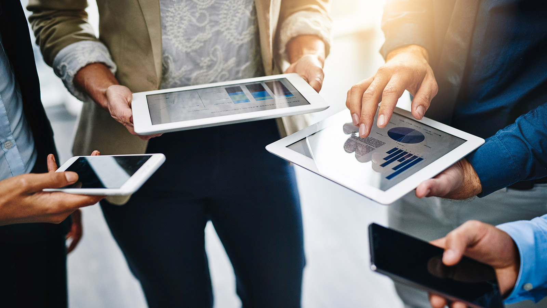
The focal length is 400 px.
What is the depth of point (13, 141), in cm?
57.3
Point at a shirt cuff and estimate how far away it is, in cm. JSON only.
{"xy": [80, 61], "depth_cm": 62.1}
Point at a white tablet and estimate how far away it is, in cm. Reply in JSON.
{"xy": [377, 152], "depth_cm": 54.4}
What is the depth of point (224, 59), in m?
0.678
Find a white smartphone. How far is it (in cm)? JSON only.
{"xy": [110, 173], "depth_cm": 51.1}
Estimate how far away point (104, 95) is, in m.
0.611
